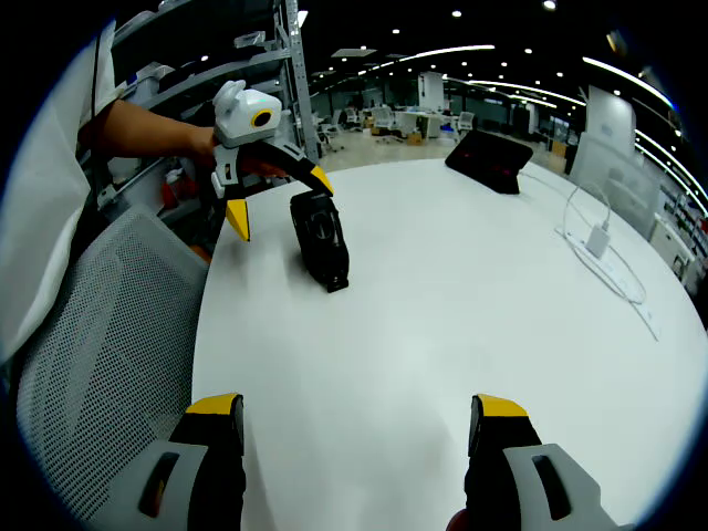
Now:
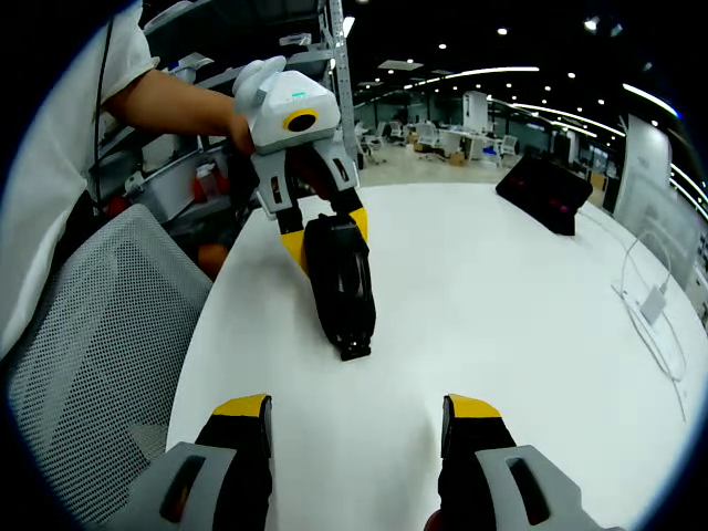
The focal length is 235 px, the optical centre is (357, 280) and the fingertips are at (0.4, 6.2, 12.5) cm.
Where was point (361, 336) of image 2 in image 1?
[339, 272]
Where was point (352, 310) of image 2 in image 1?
[330, 254]
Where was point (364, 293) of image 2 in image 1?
[339, 240]
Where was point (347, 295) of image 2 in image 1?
[327, 241]
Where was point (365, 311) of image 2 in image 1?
[340, 254]
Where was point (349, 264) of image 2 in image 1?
[326, 219]
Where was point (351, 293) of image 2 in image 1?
[329, 240]
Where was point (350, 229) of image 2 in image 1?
[324, 197]
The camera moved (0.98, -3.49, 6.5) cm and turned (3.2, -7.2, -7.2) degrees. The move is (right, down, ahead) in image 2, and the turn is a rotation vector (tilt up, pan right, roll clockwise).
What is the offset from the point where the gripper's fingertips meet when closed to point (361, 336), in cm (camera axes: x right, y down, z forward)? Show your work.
Same point in image 1: (339, 272)
Lens distortion: small
Corrected for the turn = (339, 272) rotated by (-3.2, 7.2, 7.2) degrees = (369, 285)
Shift in y = 285 - 336 = -51 px
Pixels from centre = 285 - 280 = 5 px
Depth = (focal length * move down - pixels from centre * move ahead) / shift = (235 * (-3.49) - 5 * 6.5) / (-51) = (-820.15 - 32.5) / (-51) = -852.65 / (-51) = 16.7 cm
Right of the camera = (x - centre x) * depth / focal length = (361 - 357) * 16.7 / 235 = 0.3 cm
Down from the camera = (y - centre y) * depth / focal length = (336 - 280) * 16.7 / 235 = 4.0 cm
From the fingertips = (right, down, depth) - fingertips = (0.3, 4.0, 16.7) - (0.4, 6.2, 12.5) = (-0.1, -2.2, 4.2) cm
Between the fingers? no
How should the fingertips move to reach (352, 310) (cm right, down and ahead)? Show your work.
Same point in image 1: (330, 254)
Lens distortion: small
Corrected for the turn = (330, 254) rotated by (-3.2, 7.2, 7.2) degrees = (362, 266)
Shift in y = 266 - 310 = -44 px
Pixels from centre = 266 - 280 = -14 px
Depth = (focal length * move down - pixels from centre * move ahead) / shift = (235 * (-3.49) - (-14) * 6.5) / (-44) = (-820.15 - (-91)) / (-44) = -729.15 / (-44) = 16.6 cm
Right of the camera = (x - centre x) * depth / focal length = (352 - 357) * 16.6 / 235 = -0.4 cm
Down from the camera = (y - centre y) * depth / focal length = (310 - 280) * 16.6 / 235 = 2.1 cm
From the fingertips = (right, down, depth) - fingertips = (-0.4, 2.1, 16.6) - (0.4, 6.2, 12.5) = (-0.8, -4.1, 4.1) cm
Between the fingers? no
